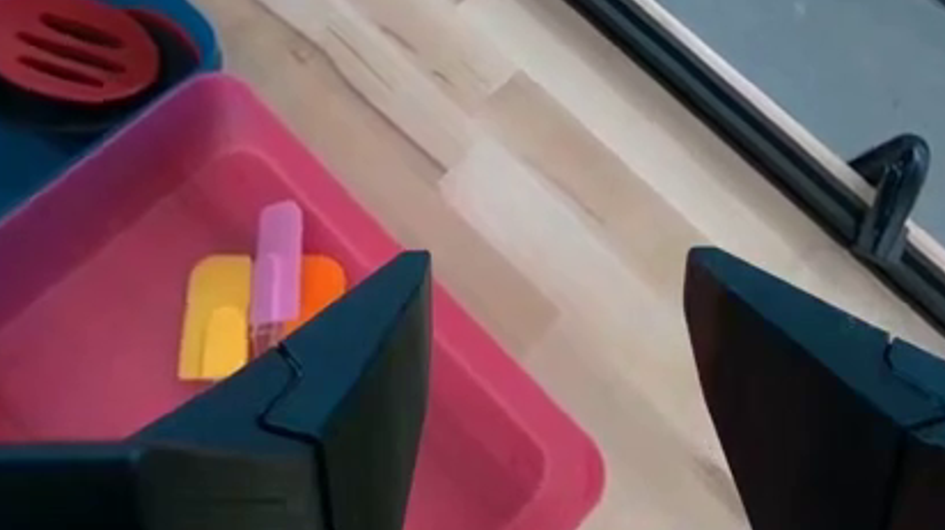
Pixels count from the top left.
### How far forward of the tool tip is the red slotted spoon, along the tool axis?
10.6 inches

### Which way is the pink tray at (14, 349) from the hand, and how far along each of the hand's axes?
Left by 9.5 inches, then down by 6.0 inches, then forward by 7.9 inches

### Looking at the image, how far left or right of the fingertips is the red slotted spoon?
Left by 9.1 inches

